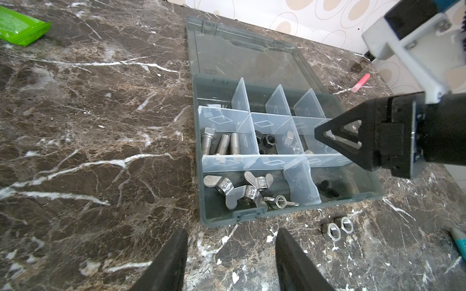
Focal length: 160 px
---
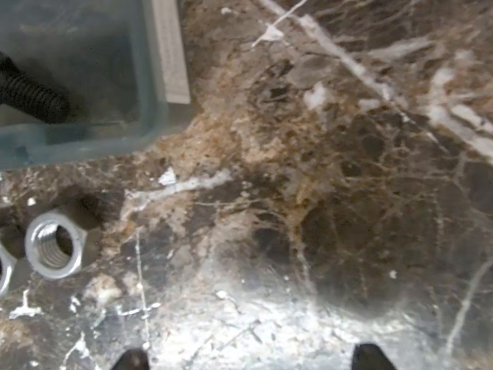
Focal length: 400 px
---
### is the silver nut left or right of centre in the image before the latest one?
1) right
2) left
1

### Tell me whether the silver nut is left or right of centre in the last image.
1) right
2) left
2

